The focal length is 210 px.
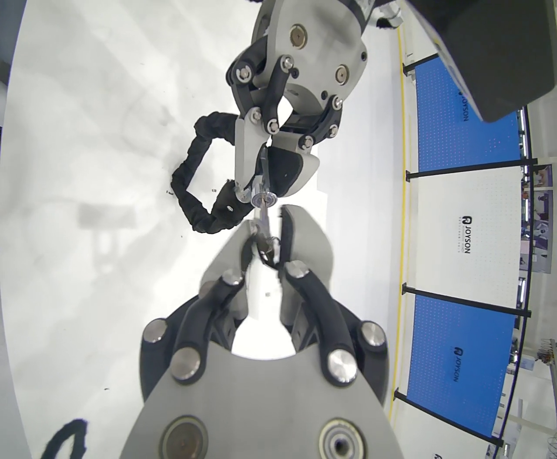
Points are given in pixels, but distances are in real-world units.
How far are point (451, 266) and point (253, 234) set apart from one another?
10.923 ft

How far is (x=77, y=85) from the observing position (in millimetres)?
276

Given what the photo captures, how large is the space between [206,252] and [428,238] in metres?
3.218

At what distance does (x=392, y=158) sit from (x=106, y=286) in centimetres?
286.2

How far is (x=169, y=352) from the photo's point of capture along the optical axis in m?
0.063

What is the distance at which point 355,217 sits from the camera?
6.201 ft

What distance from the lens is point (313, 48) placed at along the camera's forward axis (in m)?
0.120

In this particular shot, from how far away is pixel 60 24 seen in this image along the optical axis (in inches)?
9.97

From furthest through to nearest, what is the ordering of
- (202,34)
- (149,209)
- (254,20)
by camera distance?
(254,20)
(202,34)
(149,209)

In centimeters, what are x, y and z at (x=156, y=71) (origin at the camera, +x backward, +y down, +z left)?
(-33.9, -25.5, 19.6)

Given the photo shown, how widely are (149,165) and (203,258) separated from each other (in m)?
0.190

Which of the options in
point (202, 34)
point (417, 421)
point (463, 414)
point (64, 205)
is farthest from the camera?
point (417, 421)

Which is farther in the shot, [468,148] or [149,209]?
[468,148]

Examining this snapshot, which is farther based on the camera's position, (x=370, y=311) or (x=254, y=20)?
(x=370, y=311)

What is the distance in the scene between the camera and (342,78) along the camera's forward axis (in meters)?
0.139

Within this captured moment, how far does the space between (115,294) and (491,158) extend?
3.351 meters

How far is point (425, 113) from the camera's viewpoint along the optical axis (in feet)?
8.572

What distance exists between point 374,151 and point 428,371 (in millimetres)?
2778

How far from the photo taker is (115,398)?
12.34 inches

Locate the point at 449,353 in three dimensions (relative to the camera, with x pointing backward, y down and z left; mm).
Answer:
(-2260, 1558, -2115)

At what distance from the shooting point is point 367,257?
2026 mm

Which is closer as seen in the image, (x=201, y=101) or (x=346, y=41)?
(x=346, y=41)

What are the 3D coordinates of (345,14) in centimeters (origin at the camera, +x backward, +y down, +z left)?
(-11.9, -12.9, -4.6)
